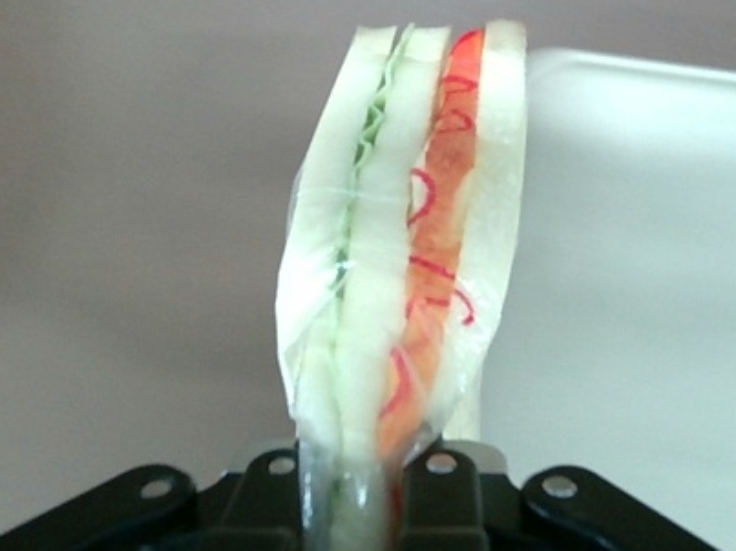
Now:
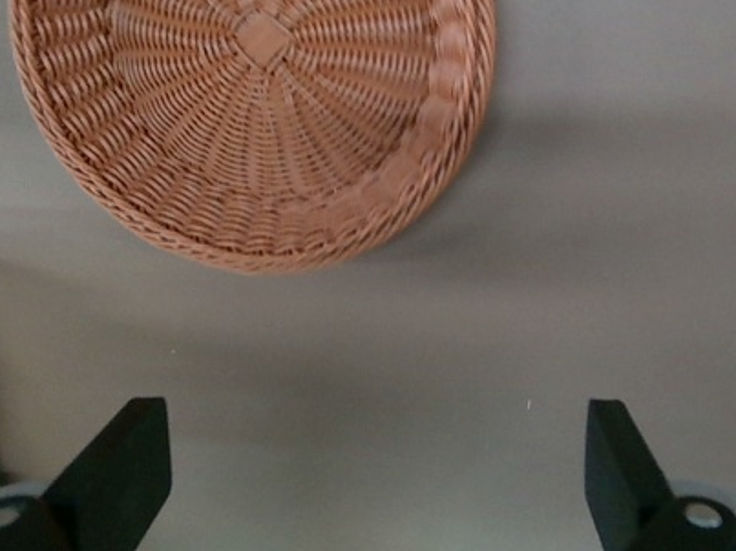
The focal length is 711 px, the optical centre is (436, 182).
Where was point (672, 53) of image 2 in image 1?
[189, 141]
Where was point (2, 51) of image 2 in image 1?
out of view
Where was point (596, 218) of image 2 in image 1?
[86, 358]
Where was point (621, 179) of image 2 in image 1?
[120, 310]
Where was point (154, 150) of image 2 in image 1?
out of view
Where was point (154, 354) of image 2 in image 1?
out of view
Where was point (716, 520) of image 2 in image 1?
on the gripper
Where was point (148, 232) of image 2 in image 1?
out of view
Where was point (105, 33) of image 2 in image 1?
out of view
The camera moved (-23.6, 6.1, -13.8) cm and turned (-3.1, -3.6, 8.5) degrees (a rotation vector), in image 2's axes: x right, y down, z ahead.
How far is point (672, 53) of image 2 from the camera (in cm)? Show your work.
Same point in image 1: (189, 141)
Lens distortion: small
With the camera's turn undone = (189, 141) rotated by (3.1, 3.6, -8.5) degrees = (231, 137)
Disparity in x = 231 - 672 = -441 px
Pixels from centre = 231 - 436 = -205 px
Depth = (focal length * move right - pixels from centre * move ahead) / disparity = (711 * (-23.6) - (-205) * (-13.8)) / (-441) = (-16779.6 - 2829) / (-441) = -19608.6 / (-441) = 44.5 cm
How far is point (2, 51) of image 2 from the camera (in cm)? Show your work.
Same point in image 1: out of view, so can't triangulate
Depth ~ 49.4 cm
